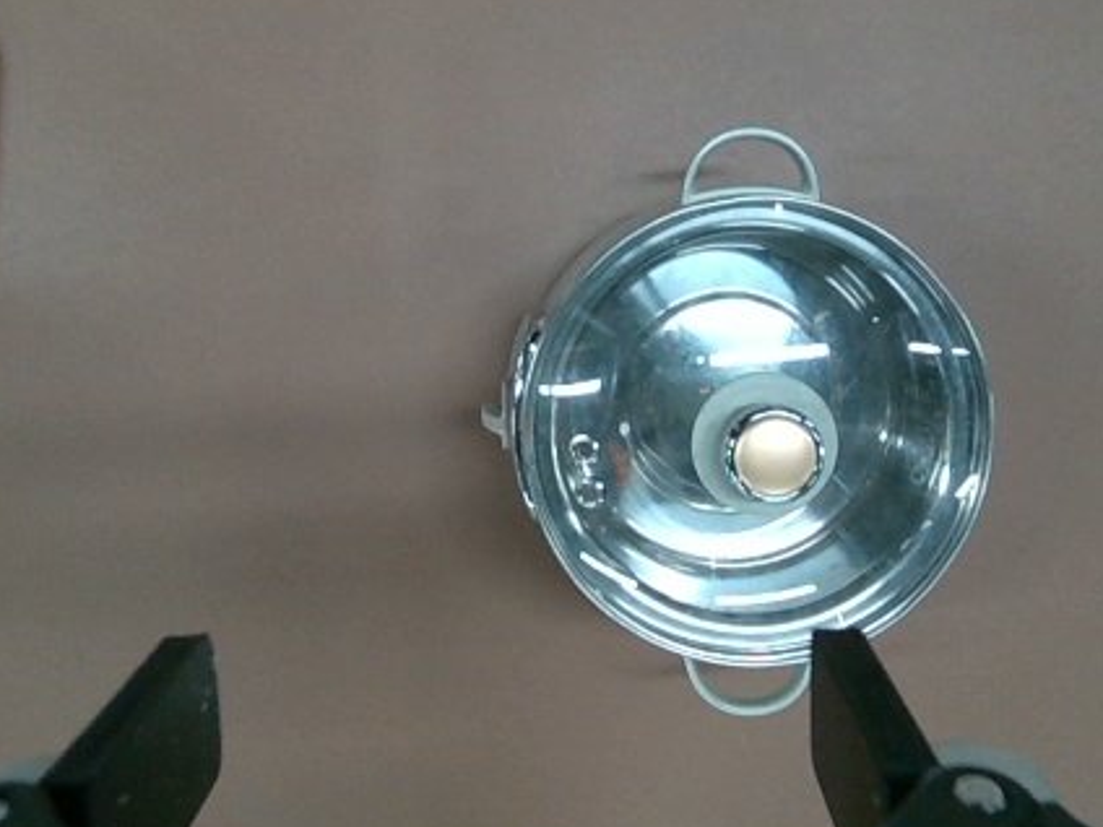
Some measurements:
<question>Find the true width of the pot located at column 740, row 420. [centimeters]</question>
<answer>Around 25.1 centimeters across.</answer>
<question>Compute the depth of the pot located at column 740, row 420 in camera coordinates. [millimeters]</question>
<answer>Roughly 470 millimeters from the viewpoint.</answer>
